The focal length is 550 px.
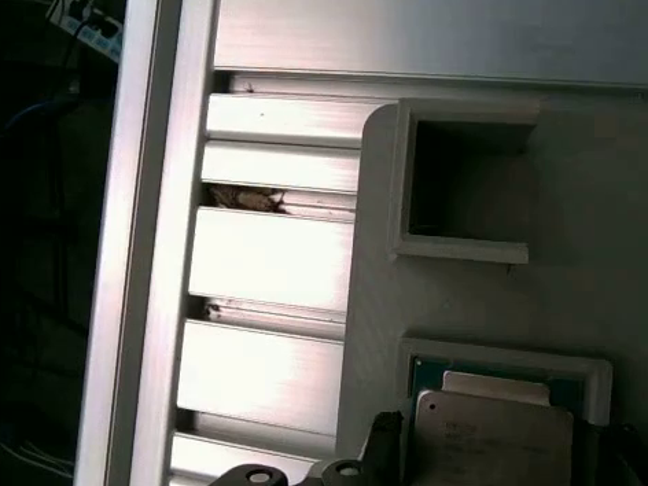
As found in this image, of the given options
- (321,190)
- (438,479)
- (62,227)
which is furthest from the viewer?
(62,227)

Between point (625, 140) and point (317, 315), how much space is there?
0.338 feet

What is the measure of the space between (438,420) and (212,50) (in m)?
0.137

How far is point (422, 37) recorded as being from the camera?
17.1 centimetres

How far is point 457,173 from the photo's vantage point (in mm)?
161

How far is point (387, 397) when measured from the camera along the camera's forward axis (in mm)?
158

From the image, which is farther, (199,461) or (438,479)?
(199,461)

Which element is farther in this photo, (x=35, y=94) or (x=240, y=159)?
(x=35, y=94)

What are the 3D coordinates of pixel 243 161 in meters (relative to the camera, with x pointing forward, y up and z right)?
(0.180, 0.027, -0.026)

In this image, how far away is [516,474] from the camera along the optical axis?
140 millimetres

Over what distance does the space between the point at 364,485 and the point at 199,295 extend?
10.3 cm

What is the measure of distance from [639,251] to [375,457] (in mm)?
92

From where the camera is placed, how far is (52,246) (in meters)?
1.046

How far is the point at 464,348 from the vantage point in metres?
0.150

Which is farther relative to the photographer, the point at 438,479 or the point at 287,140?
the point at 287,140

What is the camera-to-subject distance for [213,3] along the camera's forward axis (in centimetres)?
18.4

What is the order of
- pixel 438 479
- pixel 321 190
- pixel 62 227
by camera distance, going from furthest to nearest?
pixel 62 227, pixel 321 190, pixel 438 479

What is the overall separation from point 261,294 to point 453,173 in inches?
2.81

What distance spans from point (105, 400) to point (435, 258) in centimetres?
12.0

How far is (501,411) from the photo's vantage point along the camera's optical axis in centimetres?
14.2

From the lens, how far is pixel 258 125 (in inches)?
7.09

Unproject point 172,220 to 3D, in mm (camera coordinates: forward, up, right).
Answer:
(184, 8, -51)

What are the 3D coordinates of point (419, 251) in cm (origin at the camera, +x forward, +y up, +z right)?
(12.6, -0.2, 2.2)
